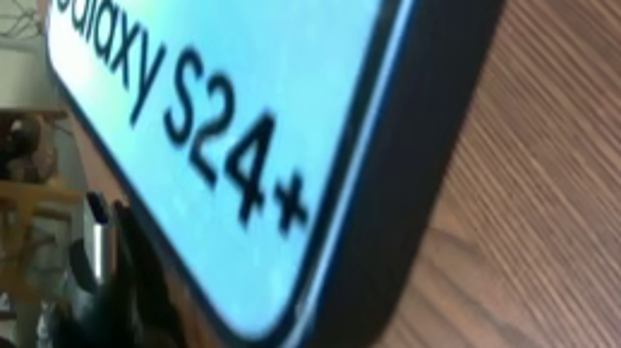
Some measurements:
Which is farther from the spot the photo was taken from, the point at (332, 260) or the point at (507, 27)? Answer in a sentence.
Checking the point at (332, 260) against the point at (507, 27), the farther from the camera turns out to be the point at (507, 27).
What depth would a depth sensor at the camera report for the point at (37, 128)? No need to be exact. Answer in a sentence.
Along the camera's viewing axis, the point at (37, 128) is 2029 millimeters out.
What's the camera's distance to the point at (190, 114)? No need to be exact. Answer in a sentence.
The picture puts the point at (190, 114) at a depth of 66 millimeters.
